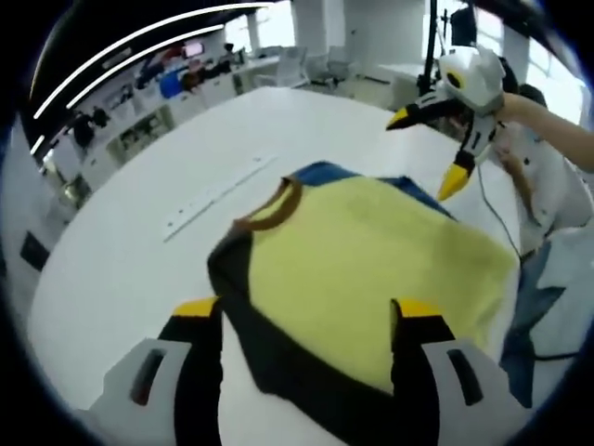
Depth-wise, which is further back, the point at 316,163 or the point at 297,304? Answer: The point at 316,163.
What's the camera's distance to the point at 285,229 (cm)? Answer: Roughly 28.9 cm.
Looking at this photo, what's the depth of the point at 270,356 (cm)? Answer: Roughly 17.5 cm.
From the camera's point of view, is the point at 316,274 more than 40 cm away? Answer: No.
Under 20 cm from the camera, the point at 346,179? Answer: No.
distance from camera to the point at 371,89 (cm)? Answer: Roughly 305.6 cm.
